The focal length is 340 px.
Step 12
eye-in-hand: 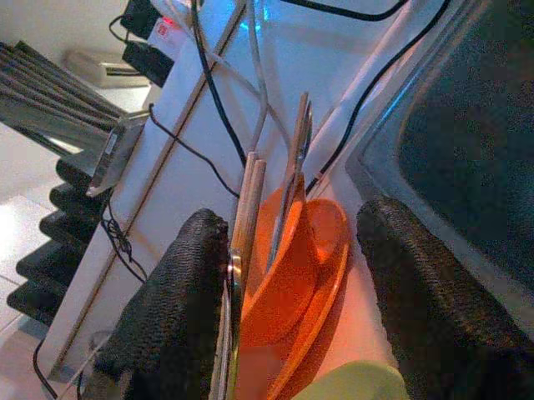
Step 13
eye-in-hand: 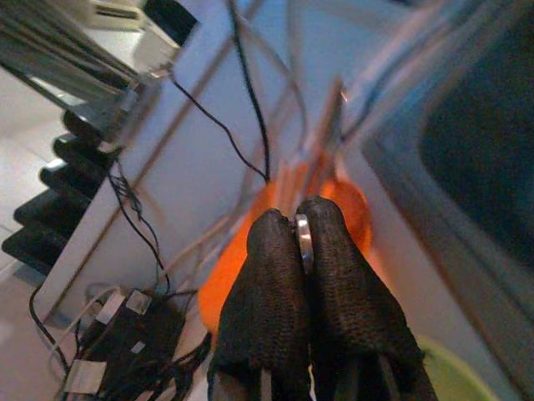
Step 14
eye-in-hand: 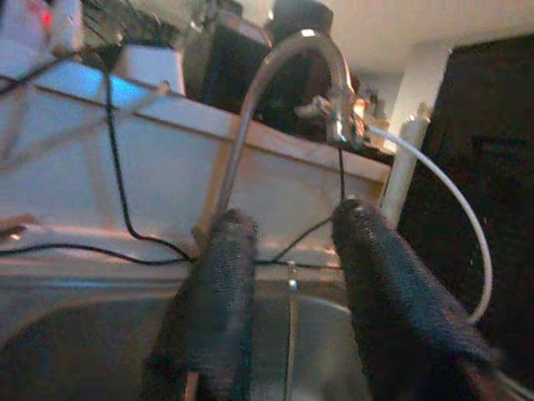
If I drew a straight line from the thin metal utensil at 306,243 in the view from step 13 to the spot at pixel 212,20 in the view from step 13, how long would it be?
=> 38.1cm.
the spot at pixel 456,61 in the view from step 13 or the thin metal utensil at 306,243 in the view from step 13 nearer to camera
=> The thin metal utensil at 306,243 in the view from step 13.
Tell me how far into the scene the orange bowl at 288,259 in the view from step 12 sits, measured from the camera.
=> 23.2cm.
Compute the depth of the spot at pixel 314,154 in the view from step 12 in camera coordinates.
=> 44.0cm.
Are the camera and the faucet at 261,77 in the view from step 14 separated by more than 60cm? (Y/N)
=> N.
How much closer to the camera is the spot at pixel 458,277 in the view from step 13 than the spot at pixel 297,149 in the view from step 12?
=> 11.3cm.
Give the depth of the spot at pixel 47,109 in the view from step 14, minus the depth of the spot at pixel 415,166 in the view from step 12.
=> 9.3cm.
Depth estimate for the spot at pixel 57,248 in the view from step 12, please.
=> 62.9cm.
